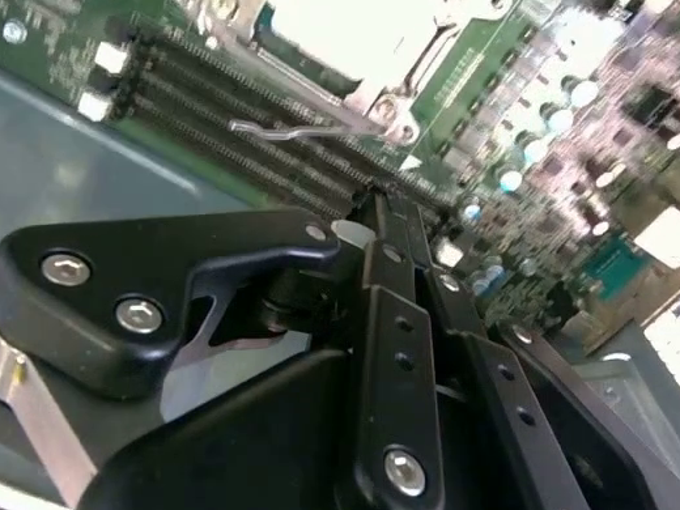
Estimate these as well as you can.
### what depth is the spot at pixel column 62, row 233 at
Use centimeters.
8.1 centimeters.

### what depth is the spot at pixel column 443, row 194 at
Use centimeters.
22.0 centimeters.

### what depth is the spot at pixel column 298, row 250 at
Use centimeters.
10.8 centimeters.

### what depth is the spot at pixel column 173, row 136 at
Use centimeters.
21.2 centimeters.

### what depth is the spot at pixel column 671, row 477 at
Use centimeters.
9.1 centimeters.

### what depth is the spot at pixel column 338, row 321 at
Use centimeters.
11.0 centimeters.

